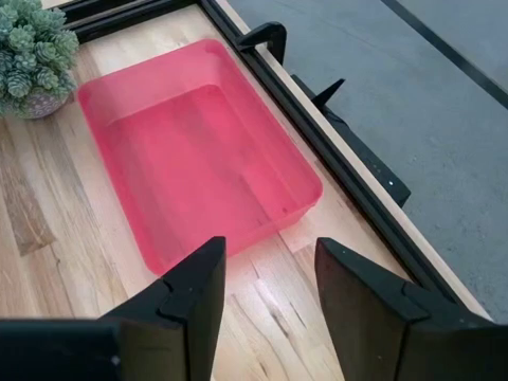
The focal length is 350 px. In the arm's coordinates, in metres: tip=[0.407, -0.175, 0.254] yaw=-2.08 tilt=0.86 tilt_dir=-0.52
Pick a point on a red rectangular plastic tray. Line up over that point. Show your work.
Red rectangular plastic tray: at (199, 148)
Where the gripper would land: (248, 339)
Gap right in the image ≈ -0.061 m
Gap up in the image ≈ 0.225 m
Image right, in the arm's axes = (cos(yaw), sin(yaw)) = (cos(-2.08), sin(-2.08)) = (-0.487, -0.873)
Image up, in the arm's axes = (-sin(yaw), cos(yaw)) = (0.873, -0.487)
Move = gap right × image right + gap up × image up = -0.061 × (-0.487, -0.873) + 0.225 × (0.873, -0.487) = (0.226, -0.056) m
Target = tip + move = (0.407, -0.175) + (0.226, -0.056) = (0.633, -0.231) m
Distance to move = √(0.226² + (-0.056)²) = 0.233 m
Lined up before moving (within 0.02 m)? 0.233 ≥ 0.02, so no
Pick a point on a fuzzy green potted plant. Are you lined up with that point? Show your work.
Fuzzy green potted plant: at (0, 54)
Where the gripper would land: (248, 339)
Gap right in the image ≈ -0.260 m
Gap up in the image ≈ 0.259 m
Image right, in the arm's axes = (cos(yaw), sin(yaw)) = (cos(-2.08), sin(-2.08)) = (-0.487, -0.873)
Image up, in the arm's axes = (-sin(yaw), cos(yaw)) = (0.873, -0.487)
Move = gap right × image right + gap up × image up = -0.260 × (-0.487, -0.873) + 0.259 × (0.873, -0.487) = (0.353, 0.101) m
Target = tip + move = (0.407, -0.175) + (0.353, 0.101) = (0.760, -0.074) m
Distance to move = √(0.353² + 0.101²) = 0.367 m
Lined up (within 0.02 m)? 0.367 ≥ 0.02, so no
